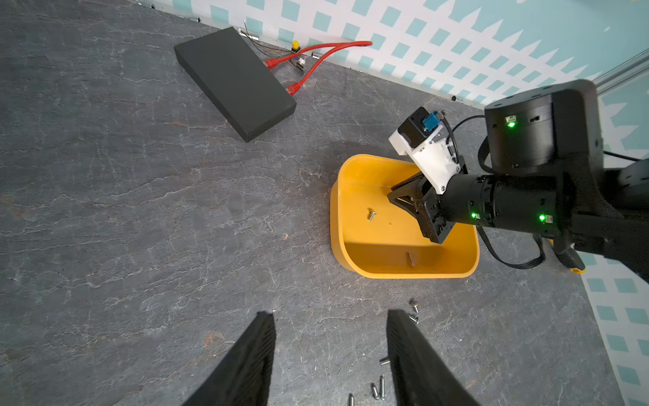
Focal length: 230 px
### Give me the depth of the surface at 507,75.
~57 centimetres

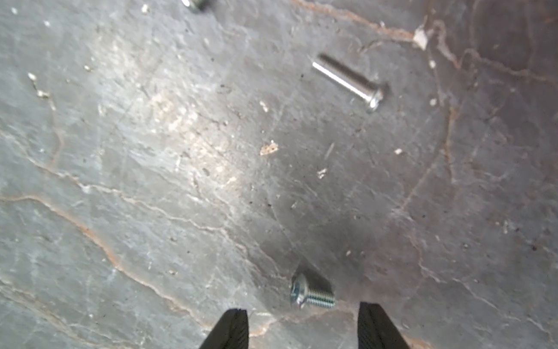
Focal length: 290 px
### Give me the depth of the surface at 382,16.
~8 centimetres

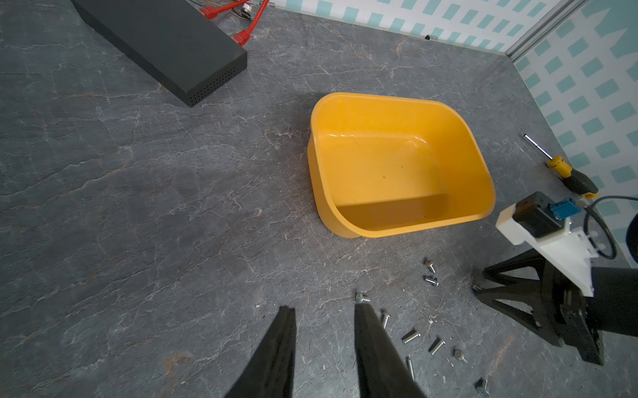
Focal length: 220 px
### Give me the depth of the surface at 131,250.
~20 centimetres

